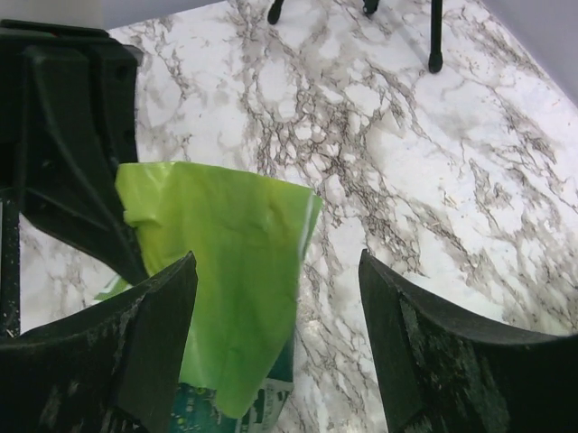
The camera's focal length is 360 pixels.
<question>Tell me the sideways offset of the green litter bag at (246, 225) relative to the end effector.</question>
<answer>left: 1.4cm</answer>
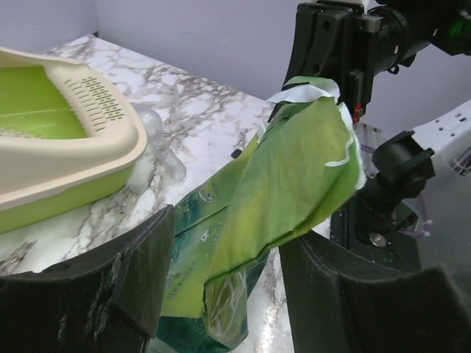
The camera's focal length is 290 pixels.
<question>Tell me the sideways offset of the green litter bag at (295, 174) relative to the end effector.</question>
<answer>right: 2.8cm</answer>
